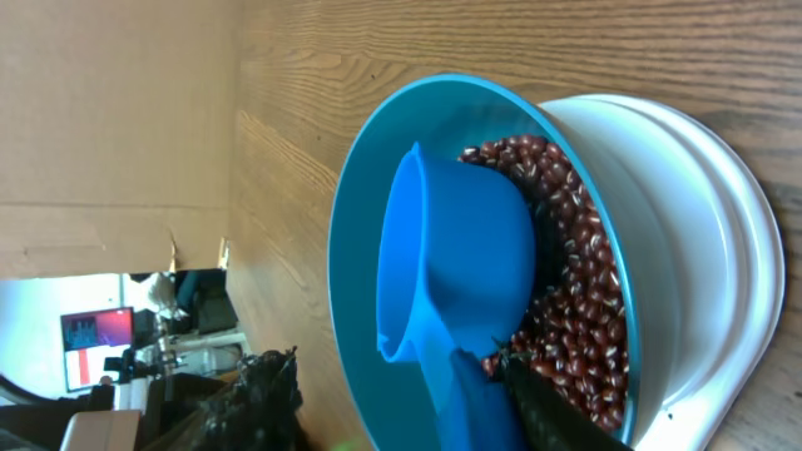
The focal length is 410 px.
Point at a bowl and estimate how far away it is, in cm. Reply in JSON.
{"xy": [453, 110], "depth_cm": 17.3}
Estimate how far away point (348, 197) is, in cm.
21.4
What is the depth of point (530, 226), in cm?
16.4
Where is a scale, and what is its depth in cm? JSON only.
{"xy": [697, 182], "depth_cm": 13.5}
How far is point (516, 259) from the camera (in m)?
0.150
